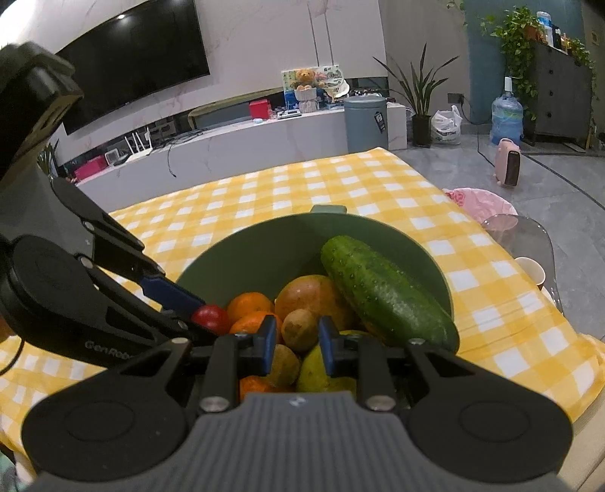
**i need the depth for pixel [263, 141]
Answer in feet.**
5.4

**Does pixel [468, 340] lie beyond 0.42 ft of the camera?**
yes

**From this vantage point, how far off is pixel [111, 108], in feet?**
4.8

